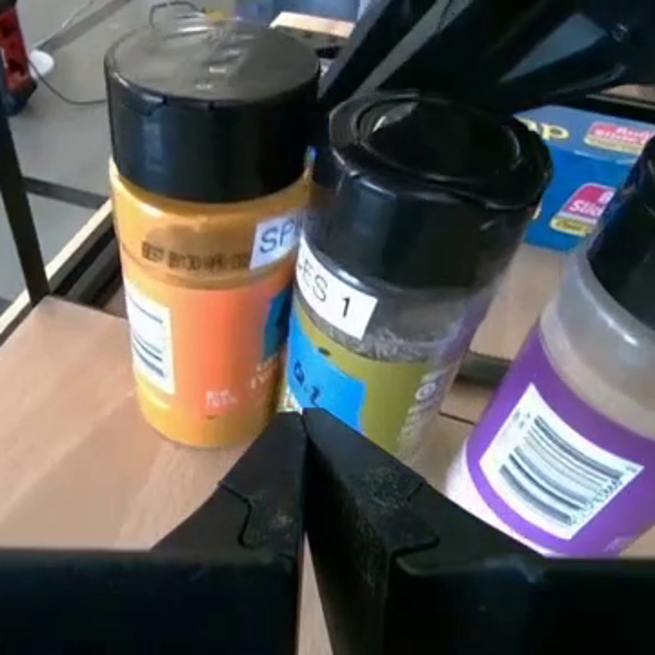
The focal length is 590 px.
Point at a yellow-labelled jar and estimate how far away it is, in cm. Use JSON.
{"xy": [210, 79], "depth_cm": 11.5}
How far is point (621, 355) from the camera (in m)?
0.11
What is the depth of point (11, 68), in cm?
188.5
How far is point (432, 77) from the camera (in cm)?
15.6
